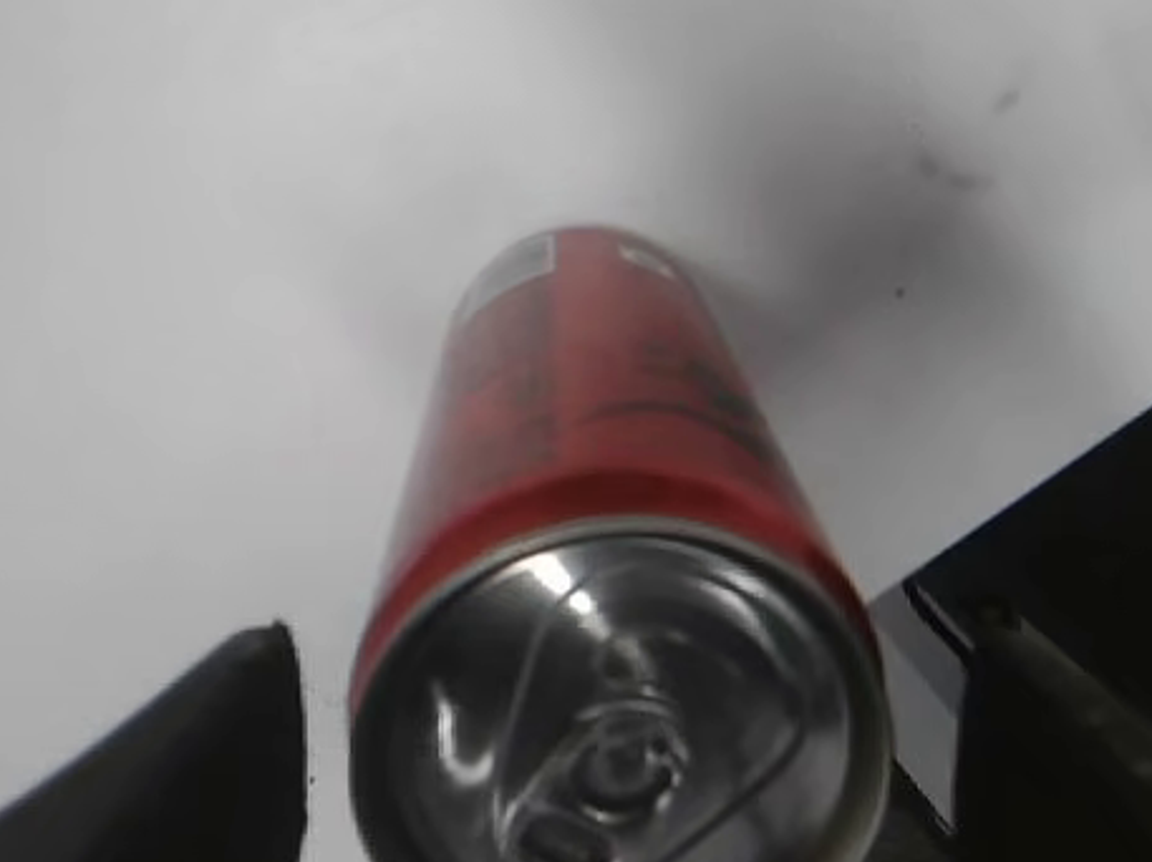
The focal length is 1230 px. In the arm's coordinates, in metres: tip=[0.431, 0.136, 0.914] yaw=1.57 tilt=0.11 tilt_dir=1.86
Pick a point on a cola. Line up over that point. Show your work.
Cola: at (603, 586)
Going straight down, the gripper lands at: (630, 720)
Gap right in the picture ≈ -0.002 m
Gap up in the picture ≈ 0.014 m
Picture right, in the arm's axes = (cos(yaw), sin(yaw)) = (cos(1.57), sin(1.57)) = (0.001, 1.000)
Picture up, in the arm's axes = (-sin(yaw), cos(yaw)) = (-1.000, 0.001)
Move = gap right × picture right + gap up × picture up = -0.002 × (0.001, 1.000) + 0.014 × (-1.000, 0.001) = (-0.014, -0.002) m
Goal = tip + move = (0.431, 0.136) + (-0.014, -0.002) = (0.417, 0.134) m
Distance to move = √((-0.014)² + (-0.002)²) = 0.014 m
Lined up before the move (within 0.02 m)? 0.014 < 0.02, so yes
